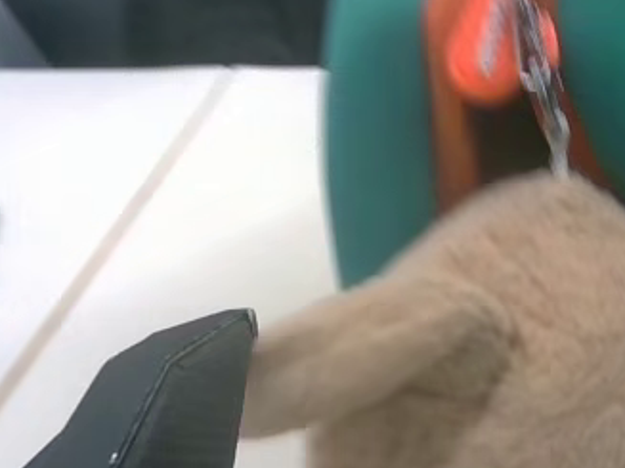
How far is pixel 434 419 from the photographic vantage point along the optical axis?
10.1cm

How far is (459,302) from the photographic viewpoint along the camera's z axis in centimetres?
9.6

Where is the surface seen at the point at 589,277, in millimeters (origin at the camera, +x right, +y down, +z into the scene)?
(39, 6, 102)

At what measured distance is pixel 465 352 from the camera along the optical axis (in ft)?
0.320

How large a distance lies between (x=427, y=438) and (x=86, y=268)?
14.51 inches

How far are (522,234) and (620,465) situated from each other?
3.5 centimetres

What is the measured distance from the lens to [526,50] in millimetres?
125

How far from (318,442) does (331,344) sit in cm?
2.0

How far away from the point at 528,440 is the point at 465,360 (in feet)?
0.044

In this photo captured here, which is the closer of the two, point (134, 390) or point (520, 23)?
point (134, 390)

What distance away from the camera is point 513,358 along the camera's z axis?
98 millimetres

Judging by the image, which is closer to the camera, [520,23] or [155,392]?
[155,392]

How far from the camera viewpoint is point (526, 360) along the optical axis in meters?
0.098

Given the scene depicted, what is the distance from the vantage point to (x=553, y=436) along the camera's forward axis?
0.095m

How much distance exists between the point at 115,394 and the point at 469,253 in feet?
0.172

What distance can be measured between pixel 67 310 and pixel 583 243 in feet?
1.161

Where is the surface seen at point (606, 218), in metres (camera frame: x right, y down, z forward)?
(0.044, -0.002, 0.108)

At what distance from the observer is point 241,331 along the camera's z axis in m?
0.094

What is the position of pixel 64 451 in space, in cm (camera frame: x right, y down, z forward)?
(-2.2, 1.9, 6.9)

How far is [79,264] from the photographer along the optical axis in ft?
1.463
